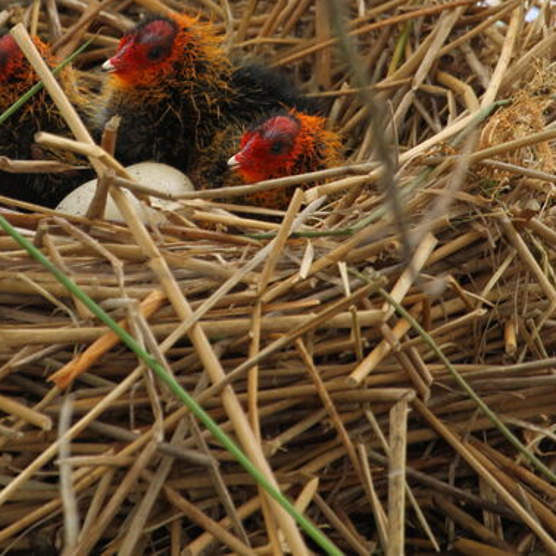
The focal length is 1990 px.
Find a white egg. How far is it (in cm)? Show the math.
Location: (140, 175)
Opposite edges: (56, 208), (187, 178)
Size in the image = sqrt((187 - 56)^2 + (208 - 178)^2) = 134 px
True size: about 5.2 cm
Distance = focal length * true size / size in the image = 1990 * 5.2 / 134 = 77.2 cm
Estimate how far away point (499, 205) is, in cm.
64.2
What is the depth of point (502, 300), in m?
0.639
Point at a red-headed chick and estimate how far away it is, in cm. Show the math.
Location: (184, 93)
Opposite edges: (102, 99), (296, 87)
Size in the image = sqrt((296 - 102)^2 + (99 - 87)^2) = 194 px
True size: about 7.9 cm
Distance = focal length * true size / size in the image = 1990 * 7.9 / 194 = 81.0 cm
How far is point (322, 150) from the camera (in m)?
0.757
